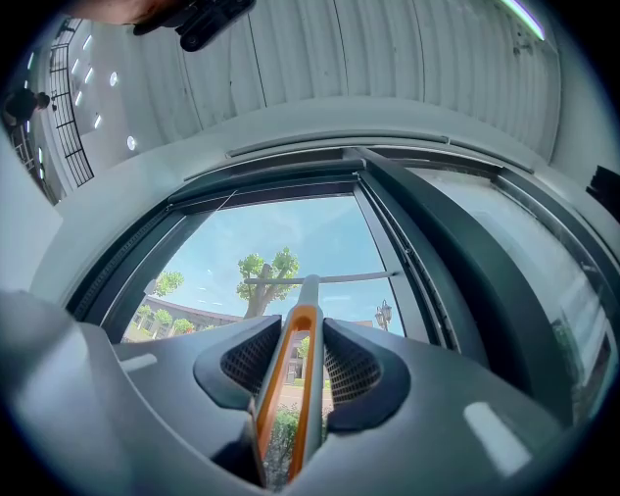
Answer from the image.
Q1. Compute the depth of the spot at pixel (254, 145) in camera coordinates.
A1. 959 millimeters

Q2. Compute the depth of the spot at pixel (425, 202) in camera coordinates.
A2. 192 millimeters

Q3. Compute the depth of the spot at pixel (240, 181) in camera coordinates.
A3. 457 millimeters

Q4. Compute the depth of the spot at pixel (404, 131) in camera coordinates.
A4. 817 millimeters

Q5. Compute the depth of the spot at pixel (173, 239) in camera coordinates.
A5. 501 millimeters

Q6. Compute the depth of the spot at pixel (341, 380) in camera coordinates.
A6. 70 millimeters

